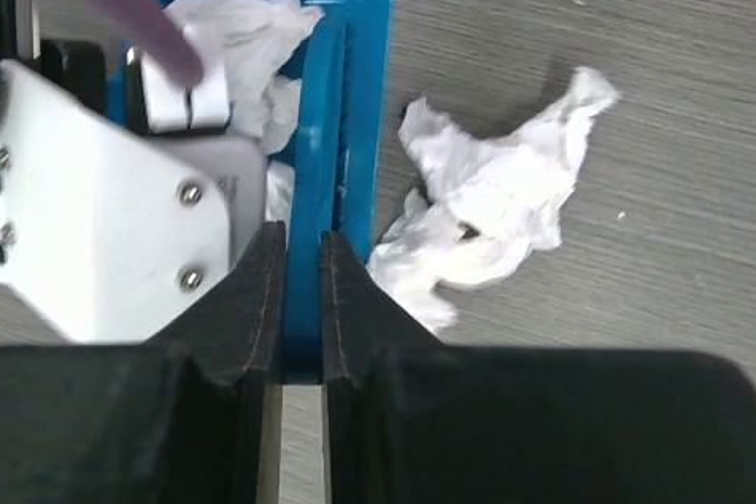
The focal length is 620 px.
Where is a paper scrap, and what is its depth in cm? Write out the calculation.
Position in the image: (497, 191)
Edge pixels: (411, 160), (559, 218)
Apparent span = √((559 - 411)² + (218 - 160)²) = 159 px
Actual span ≈ 6.5 cm
Depth = focal length × actual span / apparent span = 620 × 6.5 / 159 = 25.3 cm
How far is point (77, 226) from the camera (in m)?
0.14
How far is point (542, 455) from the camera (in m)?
0.03
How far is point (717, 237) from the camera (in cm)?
25.0
